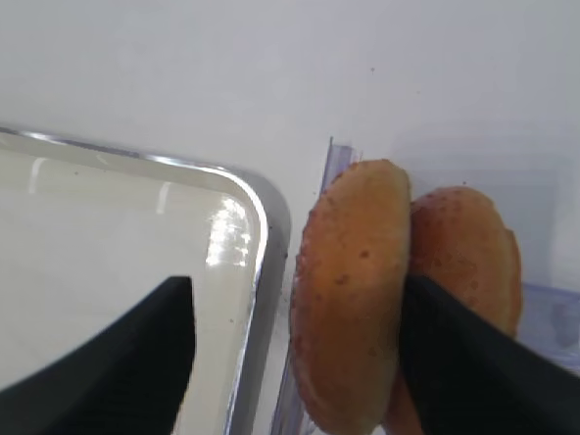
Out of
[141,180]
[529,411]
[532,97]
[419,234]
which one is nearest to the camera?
[529,411]

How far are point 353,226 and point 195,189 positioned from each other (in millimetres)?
134

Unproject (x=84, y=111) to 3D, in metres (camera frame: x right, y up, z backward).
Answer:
(-0.106, 0.055, -0.250)

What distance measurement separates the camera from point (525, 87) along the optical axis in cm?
22.0

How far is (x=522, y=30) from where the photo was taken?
0.720ft

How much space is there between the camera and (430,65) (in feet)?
0.74

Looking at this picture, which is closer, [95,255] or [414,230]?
[414,230]

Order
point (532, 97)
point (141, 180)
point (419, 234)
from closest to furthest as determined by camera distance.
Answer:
1. point (419, 234)
2. point (532, 97)
3. point (141, 180)

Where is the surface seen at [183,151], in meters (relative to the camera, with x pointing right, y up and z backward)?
(-0.054, 0.034, -0.243)

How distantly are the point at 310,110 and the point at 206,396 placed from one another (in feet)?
0.49

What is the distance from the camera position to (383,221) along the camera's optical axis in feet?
0.40

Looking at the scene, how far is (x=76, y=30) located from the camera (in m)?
0.25

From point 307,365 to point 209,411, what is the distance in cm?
13.7

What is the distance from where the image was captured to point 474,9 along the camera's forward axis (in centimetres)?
22.2

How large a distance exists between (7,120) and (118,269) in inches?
3.94

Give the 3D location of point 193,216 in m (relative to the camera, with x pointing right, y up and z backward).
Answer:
(-0.048, 0.001, -0.240)

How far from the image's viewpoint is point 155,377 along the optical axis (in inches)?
3.68

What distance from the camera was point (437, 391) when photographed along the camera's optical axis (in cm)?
9.7

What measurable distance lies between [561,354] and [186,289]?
0.19 metres

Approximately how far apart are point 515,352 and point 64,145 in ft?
0.70

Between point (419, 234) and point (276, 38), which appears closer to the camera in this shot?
point (419, 234)

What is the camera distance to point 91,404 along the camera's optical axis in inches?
2.61

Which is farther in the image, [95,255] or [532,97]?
[95,255]
